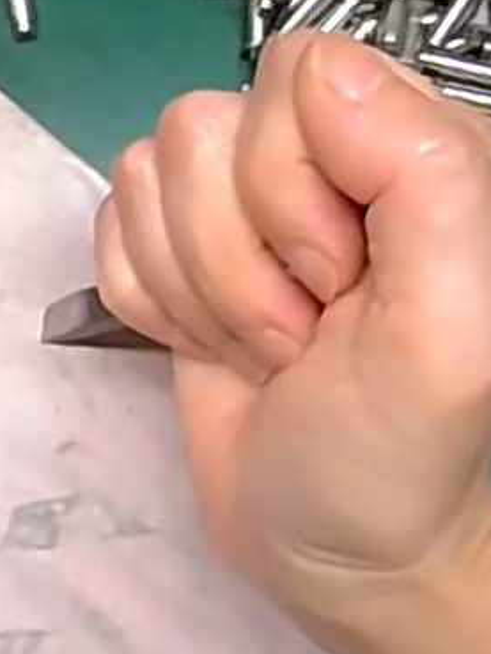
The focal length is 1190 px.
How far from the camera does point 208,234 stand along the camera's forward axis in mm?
191

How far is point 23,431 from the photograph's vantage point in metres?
0.257

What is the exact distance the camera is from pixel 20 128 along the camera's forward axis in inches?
10.45

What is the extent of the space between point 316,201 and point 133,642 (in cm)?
11.5

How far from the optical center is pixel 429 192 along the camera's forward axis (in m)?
0.164

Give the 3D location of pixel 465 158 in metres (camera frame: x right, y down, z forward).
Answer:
(0.030, -0.023, 0.164)

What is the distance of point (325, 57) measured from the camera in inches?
6.73

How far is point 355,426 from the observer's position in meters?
0.176

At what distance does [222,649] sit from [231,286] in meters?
0.093

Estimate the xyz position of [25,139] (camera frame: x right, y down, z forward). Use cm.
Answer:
(-5.0, -4.2, 26.5)

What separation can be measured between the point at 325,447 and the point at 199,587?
8.5 cm

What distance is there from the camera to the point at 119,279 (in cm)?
21.3

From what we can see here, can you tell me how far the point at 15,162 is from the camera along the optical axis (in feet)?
0.868

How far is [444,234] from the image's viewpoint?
0.164m

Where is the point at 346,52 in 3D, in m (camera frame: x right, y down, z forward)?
(0.015, -0.040, 0.172)

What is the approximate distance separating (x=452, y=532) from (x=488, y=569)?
0.011 metres
